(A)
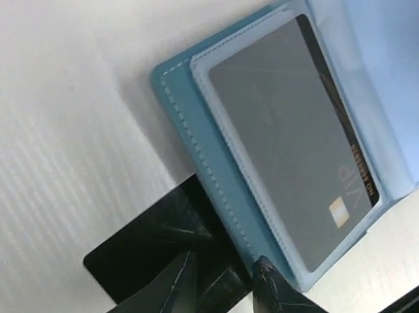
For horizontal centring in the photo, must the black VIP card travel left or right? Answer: left
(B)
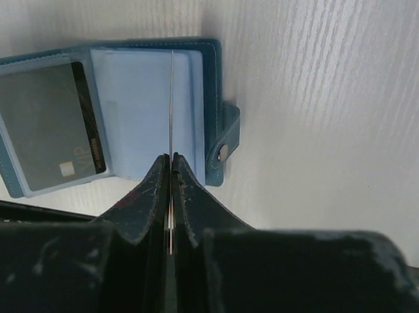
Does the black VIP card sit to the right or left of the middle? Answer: left
